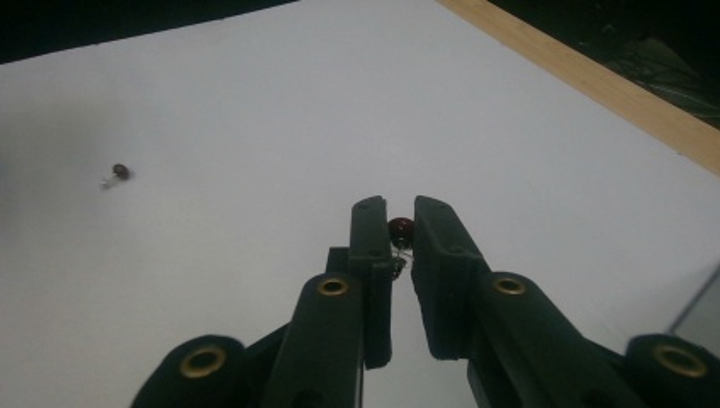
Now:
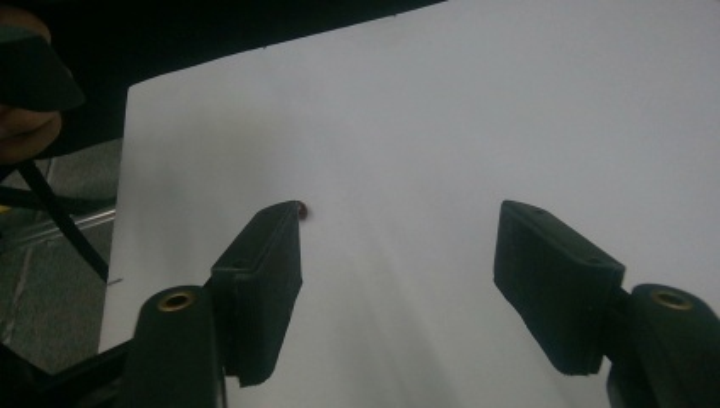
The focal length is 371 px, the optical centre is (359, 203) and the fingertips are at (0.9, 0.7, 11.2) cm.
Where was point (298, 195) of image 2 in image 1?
[122, 161]
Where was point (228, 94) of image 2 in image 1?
[59, 84]
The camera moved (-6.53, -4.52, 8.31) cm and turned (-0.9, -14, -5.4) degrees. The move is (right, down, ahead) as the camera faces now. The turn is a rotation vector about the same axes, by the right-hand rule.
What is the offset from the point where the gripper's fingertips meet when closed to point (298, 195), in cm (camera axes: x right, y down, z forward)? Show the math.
In image 1: (122, 161)
Lens distortion: small
Corrected for the turn = (122, 161) rotated by (0.9, 14, 5.4) degrees = (238, 144)
Parallax in x = 238 − 298 = -60 px
Pixels from centre = 238 − 359 = -121 px
Depth = (focal length × move right − pixels from centre × move ahead) / parallax = (371 × (-6.53) − (-121) × 8.31) / (-60) = (-2422.63 − (-1005.51)) / (-60) = -1417.12 / (-60) = 23.6 cm
Right of the camera = (x − centre x) × depth / focal length = (298 − 359) × 23.6 / 371 = -3.9 cm
Down from the camera = (y − centre y) × depth / focal length = (195 − 203) × 23.6 / 371 = -0.5 cm
Offset = (right, down, depth) − fingertips = (-3.9, -0.5, 23.6) − (0.9, 0.7, 11.2) = (-4.8, -1.2, 12.4) cm
Would the fingertips close on that exact spot? no
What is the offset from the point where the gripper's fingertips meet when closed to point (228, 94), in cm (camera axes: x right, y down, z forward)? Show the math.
In image 1: (59, 84)
Lens distortion: small, but the parallax is too slight for a reliable depth
Estimated depth ≈ 30.7 cm
Right of the camera = (x − centre x) × depth / focal length = (228 − 359) × 30.7 / 371 = -10.8 cm
Down from the camera = (y − centre y) × depth / focal length = (94 − 203) × 30.7 / 371 = -9.0 cm
Offset = (right, down, depth) − fingertips = (-10.8, -9.0, 30.7) − (0.9, 0.7, 11.2) = (-11.7, -9.7, 19.5) cm
Would the fingertips close on that exact spot? no
